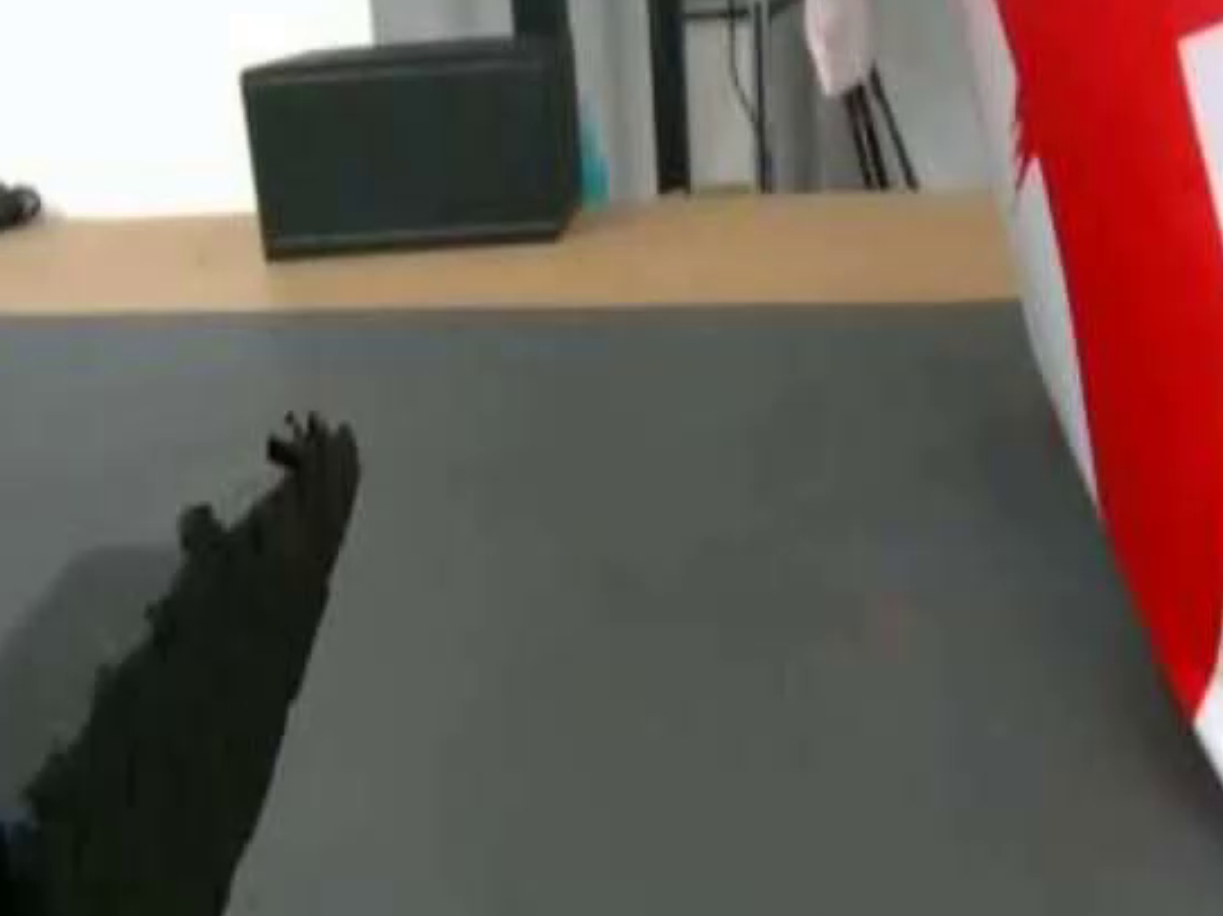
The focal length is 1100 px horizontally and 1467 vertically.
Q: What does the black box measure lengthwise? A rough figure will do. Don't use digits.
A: two hundred fourteen millimetres
